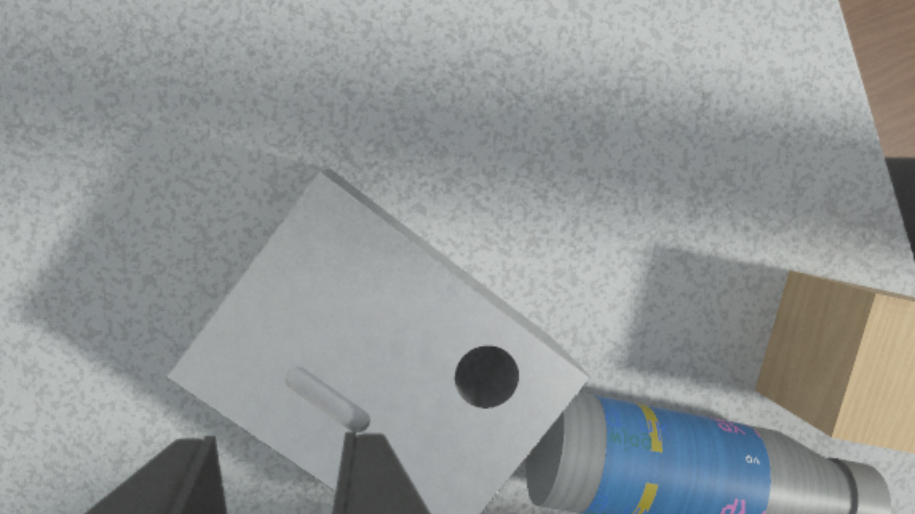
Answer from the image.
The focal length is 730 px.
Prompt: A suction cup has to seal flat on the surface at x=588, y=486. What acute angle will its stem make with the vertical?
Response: Roughly 10 degrees

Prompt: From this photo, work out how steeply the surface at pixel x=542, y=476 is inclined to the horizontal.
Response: Roughly 90 degrees

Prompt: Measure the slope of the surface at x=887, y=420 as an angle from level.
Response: Roughly 0 degrees

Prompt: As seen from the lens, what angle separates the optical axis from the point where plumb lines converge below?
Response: Roughly 10 degrees

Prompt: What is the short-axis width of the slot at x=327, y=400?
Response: Roughly 8 millimetres

